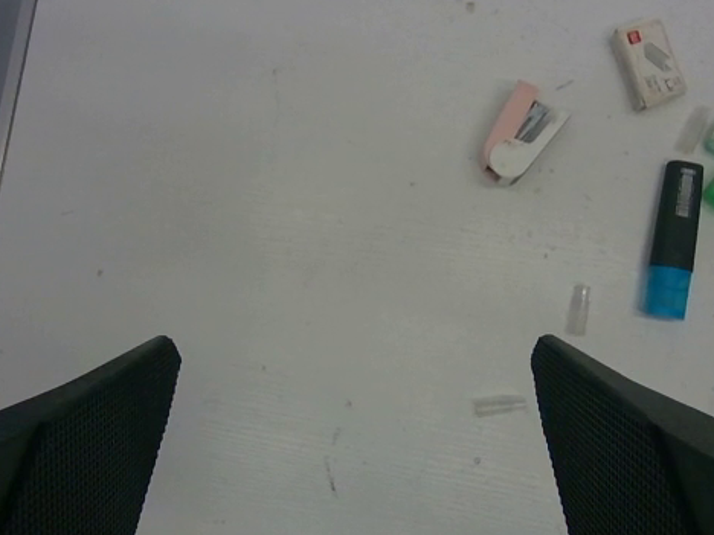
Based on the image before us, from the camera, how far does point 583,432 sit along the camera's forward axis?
113 millimetres

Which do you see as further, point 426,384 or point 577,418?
point 426,384

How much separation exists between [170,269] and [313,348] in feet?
0.370

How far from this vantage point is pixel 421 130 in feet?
1.344

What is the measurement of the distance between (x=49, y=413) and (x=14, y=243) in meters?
0.382

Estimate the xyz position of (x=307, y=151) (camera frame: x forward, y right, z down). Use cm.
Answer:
(41.4, -3.4, -8.0)

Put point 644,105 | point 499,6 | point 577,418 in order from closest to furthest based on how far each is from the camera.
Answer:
point 577,418, point 644,105, point 499,6

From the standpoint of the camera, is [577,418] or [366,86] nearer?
[577,418]

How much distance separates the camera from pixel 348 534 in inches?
15.38

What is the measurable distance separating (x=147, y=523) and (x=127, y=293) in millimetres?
156

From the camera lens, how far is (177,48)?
16.77 inches

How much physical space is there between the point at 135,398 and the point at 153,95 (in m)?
0.349

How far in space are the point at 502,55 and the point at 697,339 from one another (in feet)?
0.768

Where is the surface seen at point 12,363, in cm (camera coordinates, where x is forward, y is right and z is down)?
(41.5, -23.7, 6.6)

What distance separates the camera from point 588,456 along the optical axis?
110mm

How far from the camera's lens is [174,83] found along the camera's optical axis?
1.391 feet

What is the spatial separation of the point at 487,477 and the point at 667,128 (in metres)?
0.267

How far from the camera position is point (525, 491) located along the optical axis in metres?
0.386

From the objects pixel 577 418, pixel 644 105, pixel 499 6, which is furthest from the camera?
pixel 499 6

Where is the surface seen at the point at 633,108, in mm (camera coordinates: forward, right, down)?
(401, 190, -109)

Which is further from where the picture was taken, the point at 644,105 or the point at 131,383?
the point at 644,105

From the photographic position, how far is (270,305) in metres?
0.406

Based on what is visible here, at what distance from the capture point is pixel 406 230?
40.5 centimetres
